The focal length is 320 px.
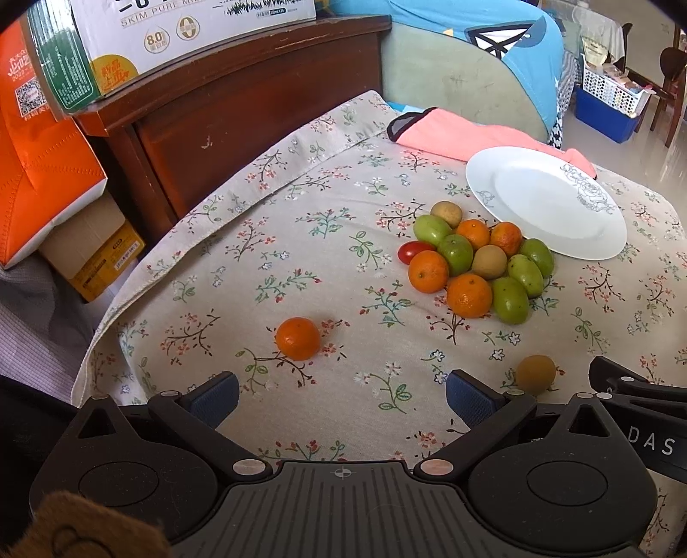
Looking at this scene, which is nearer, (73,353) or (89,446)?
(89,446)

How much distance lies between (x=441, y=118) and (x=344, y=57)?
178 millimetres

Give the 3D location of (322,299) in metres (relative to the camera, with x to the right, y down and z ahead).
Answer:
(-0.017, 0.002, 0.250)

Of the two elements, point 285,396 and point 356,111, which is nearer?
point 285,396

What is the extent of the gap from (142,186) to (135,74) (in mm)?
130

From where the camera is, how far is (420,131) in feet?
1.205

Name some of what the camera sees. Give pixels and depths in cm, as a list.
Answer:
- white plate [545,201]: 29.7 cm

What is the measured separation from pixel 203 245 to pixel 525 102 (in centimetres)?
51.5

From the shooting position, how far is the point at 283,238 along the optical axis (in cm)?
29.9

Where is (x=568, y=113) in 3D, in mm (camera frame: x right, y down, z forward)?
(1291, -1060, 1283)

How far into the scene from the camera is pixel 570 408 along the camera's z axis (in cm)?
7.3

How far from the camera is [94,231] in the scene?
32.1 centimetres

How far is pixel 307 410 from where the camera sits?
0.197 m

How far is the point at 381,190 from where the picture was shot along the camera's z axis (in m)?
0.327

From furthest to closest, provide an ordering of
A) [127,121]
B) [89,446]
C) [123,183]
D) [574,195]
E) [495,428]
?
[123,183] > [574,195] > [127,121] > [495,428] > [89,446]

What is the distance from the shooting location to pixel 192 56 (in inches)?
9.80

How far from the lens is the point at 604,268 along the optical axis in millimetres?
236

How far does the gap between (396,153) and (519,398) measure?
1.200 ft
